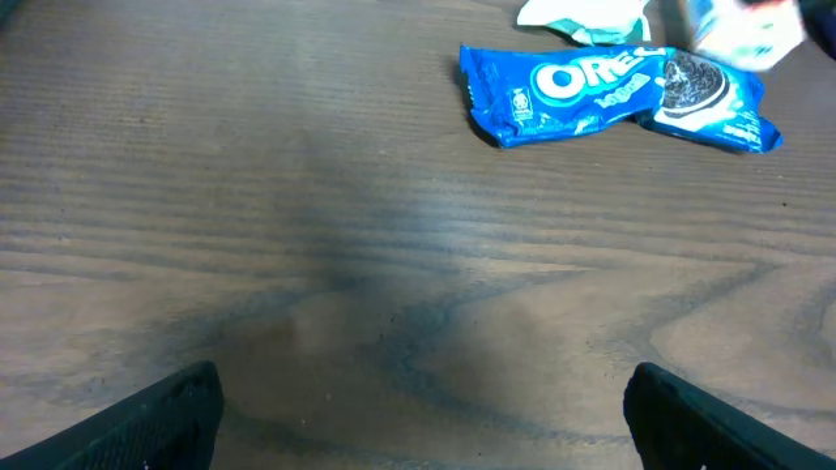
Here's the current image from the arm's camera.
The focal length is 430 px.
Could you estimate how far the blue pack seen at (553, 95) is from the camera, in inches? Approximately 8.5 inches.
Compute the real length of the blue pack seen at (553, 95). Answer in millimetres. Approximately 105 millimetres.
